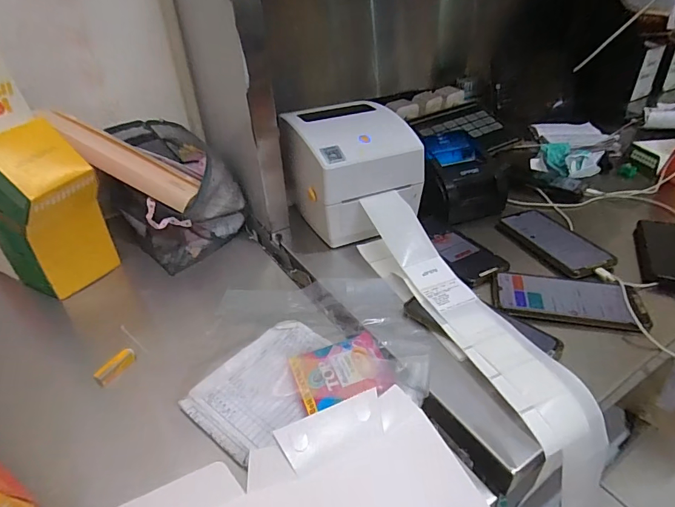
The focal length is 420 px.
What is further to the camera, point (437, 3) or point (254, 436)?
point (437, 3)

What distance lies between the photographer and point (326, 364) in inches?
18.85

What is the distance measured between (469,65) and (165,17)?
3.605 ft

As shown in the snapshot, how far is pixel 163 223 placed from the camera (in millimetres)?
646

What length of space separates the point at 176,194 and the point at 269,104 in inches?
7.59

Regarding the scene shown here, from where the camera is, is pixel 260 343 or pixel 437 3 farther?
pixel 437 3

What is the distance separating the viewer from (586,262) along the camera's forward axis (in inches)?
22.93

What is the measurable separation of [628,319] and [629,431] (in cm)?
83.5

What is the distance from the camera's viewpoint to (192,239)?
0.71 meters

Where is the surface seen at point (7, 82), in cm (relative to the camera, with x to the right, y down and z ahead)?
(-42.8, -22.1, 54.1)

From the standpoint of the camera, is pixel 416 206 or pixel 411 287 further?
pixel 416 206

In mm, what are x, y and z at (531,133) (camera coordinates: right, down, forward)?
(500, -308, 1073)

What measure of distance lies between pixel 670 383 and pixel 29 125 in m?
1.38

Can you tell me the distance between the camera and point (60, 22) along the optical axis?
677 millimetres

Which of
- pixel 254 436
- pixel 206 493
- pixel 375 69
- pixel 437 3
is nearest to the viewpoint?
pixel 206 493

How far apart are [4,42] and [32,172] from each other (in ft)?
0.96

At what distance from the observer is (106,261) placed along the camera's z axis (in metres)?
0.68

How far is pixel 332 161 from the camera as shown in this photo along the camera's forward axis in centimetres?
59.0

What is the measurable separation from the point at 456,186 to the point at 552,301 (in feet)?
0.82

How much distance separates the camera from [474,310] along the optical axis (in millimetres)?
509

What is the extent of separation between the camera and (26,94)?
2.213ft

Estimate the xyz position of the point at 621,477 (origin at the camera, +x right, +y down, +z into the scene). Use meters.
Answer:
(0.738, 0.581, 1.081)

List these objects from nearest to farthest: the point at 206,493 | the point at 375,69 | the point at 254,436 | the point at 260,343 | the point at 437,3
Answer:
the point at 206,493
the point at 254,436
the point at 260,343
the point at 437,3
the point at 375,69
